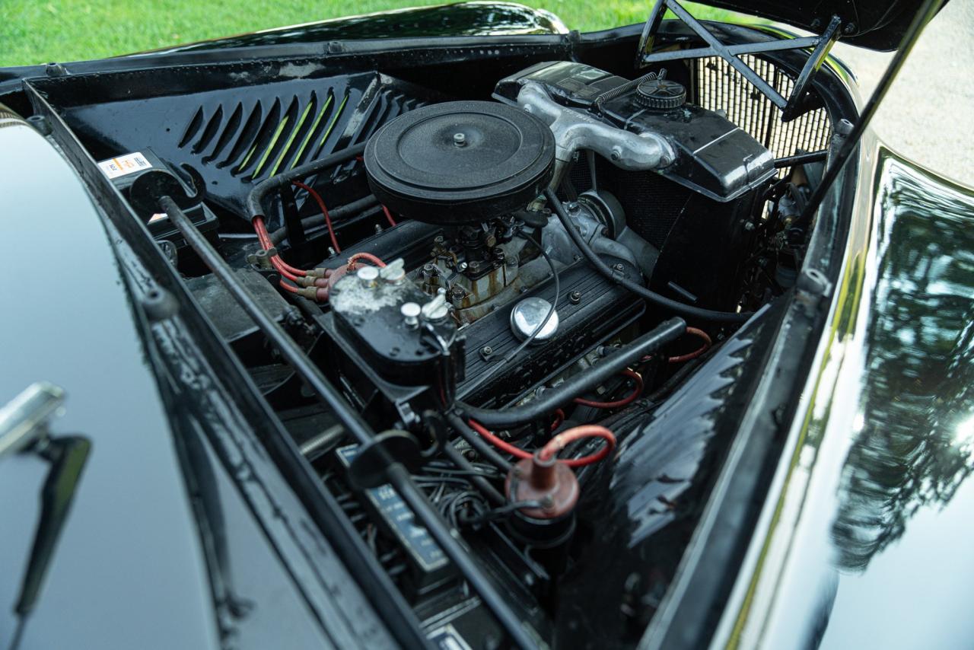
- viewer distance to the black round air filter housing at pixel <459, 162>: 65.8 in
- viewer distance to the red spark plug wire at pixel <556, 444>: 49.9 in
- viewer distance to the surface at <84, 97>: 78.5 in
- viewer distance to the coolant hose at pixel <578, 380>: 60.7 in
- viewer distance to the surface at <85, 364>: 48.1 in
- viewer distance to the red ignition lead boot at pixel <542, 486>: 50.0 in
